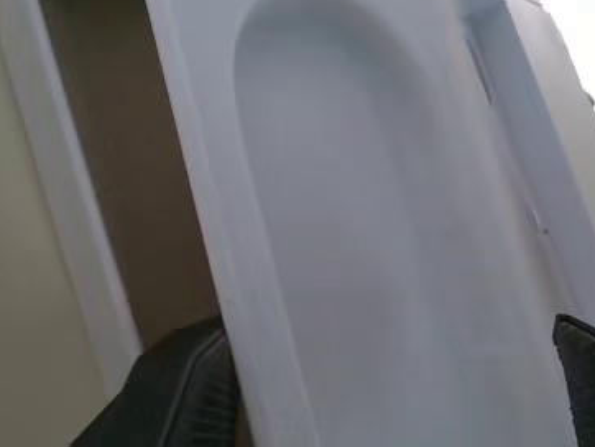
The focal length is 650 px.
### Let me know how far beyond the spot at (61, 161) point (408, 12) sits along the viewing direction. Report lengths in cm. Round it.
6 cm

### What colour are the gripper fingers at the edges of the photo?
Black

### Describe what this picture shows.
A close, tilted view of a pale panel with a rounded recess, a brown area beside it, and parts of a gripper at the lower edges.

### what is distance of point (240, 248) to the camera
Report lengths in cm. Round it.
10 cm

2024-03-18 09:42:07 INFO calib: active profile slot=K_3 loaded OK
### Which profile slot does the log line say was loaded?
K_3

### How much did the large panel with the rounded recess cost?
Can't tell from the photo

